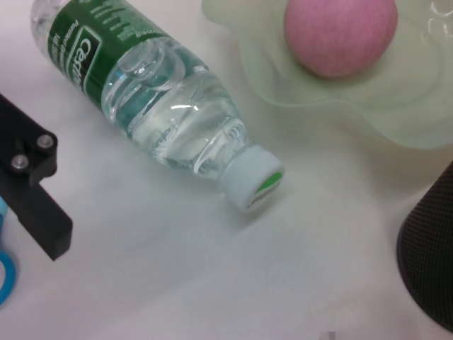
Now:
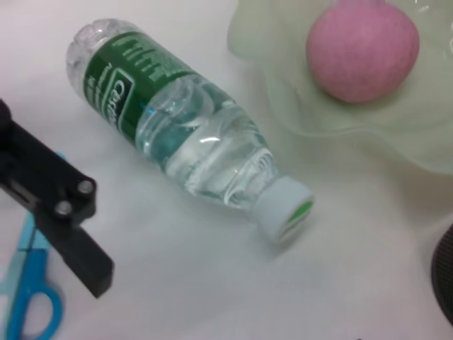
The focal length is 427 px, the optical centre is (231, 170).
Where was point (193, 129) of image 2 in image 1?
[163, 93]
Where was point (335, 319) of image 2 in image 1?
[299, 291]
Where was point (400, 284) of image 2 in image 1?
[365, 258]
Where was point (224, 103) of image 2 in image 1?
[196, 68]
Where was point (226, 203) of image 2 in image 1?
[195, 172]
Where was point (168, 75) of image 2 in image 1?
[138, 35]
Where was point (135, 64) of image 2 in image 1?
[103, 23]
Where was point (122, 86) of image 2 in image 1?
[89, 45]
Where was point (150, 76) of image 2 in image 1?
[118, 36]
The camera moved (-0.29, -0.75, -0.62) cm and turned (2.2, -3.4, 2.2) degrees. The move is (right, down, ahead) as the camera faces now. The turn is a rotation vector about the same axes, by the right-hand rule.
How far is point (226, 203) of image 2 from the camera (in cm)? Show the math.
Same point in image 1: (195, 172)
Lens distortion: small
Without the rotation = (195, 172) rotated by (-2.2, 3.4, -2.2) degrees = (221, 189)
Shift in y = 189 - 203 = -14 px
Pixels from centre = 189 - 170 = 19 px
Depth = (focal length · move down - pixels from centre · move ahead) / shift = (427 · (-0.75) - 19 · (-0.62)) / (-14) = (-320.25 - (-11.78)) / (-14) = -308.47 / (-14) = 22.0 cm
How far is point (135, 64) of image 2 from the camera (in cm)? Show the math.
Same point in image 1: (103, 23)
Lens distortion: small
Without the rotation = (103, 23) rotated by (-2.2, 3.4, -2.2) degrees = (126, 48)
Shift in y = 48 - 64 = -16 px
Pixels from centre = 48 - 170 = -122 px
Depth = (focal length · move down - pixels from centre · move ahead) / shift = (427 · (-0.75) - (-122) · (-0.62)) / (-16) = (-320.25 - 75.64) / (-16) = -395.89 / (-16) = 24.7 cm
